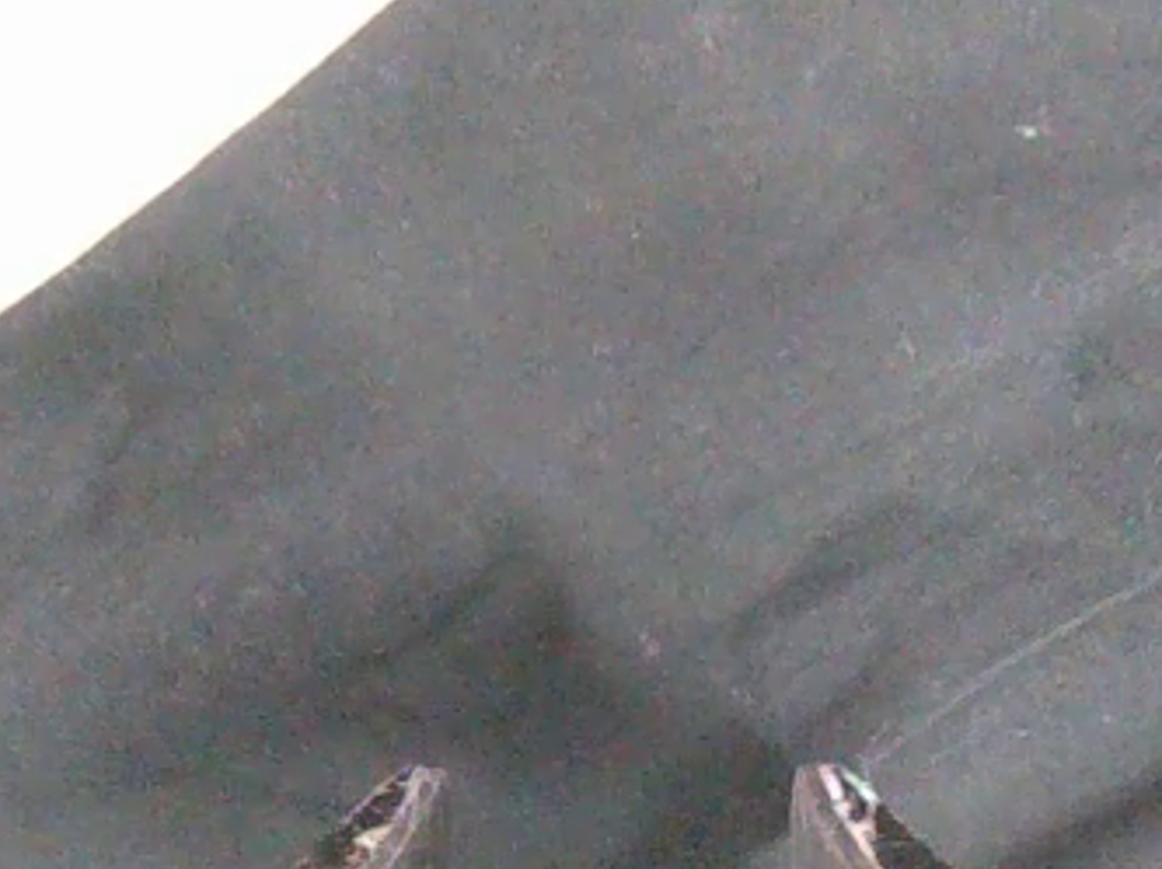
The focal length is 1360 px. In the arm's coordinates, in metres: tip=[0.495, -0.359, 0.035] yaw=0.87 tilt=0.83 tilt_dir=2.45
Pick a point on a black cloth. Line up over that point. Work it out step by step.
Black cloth: pixel (1052, 312)
Where the gripper would land: (616, 768)
Error right in the image ≈ 0.050 m
Error up in the image ≈ 0.051 m
Image right, in the arm's axes = (cos(yaw), sin(yaw)) = (cos(0.87), sin(0.87)) = (0.645, 0.764)
Image up, in the arm's axes = (-sin(yaw), cos(yaw)) = (-0.764, 0.645)
Move = error right * image right + error up * image up = 0.050 * (0.645, 0.764) + 0.051 * (-0.764, 0.645) = (-0.007, 0.071) m
Target = tip + move = (0.495, -0.359) + (-0.007, 0.071) = (0.488, -0.288) m
Length of the move = sqrt((-0.007)^2 + 0.071^2) = 0.071 m
Lined up before the move (within 0.02 m)? 0.071 >= 0.02, so no
